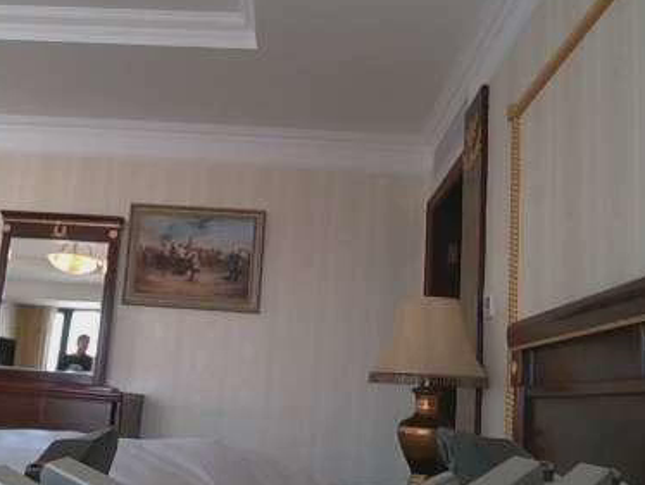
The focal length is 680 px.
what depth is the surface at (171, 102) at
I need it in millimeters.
3726

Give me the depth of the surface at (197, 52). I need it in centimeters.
319.3

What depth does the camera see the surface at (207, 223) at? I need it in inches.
153.7

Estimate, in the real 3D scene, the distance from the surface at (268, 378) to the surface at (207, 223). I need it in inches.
37.8

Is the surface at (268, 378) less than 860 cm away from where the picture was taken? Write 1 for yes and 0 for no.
1

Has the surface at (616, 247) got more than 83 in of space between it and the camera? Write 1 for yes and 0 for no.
0

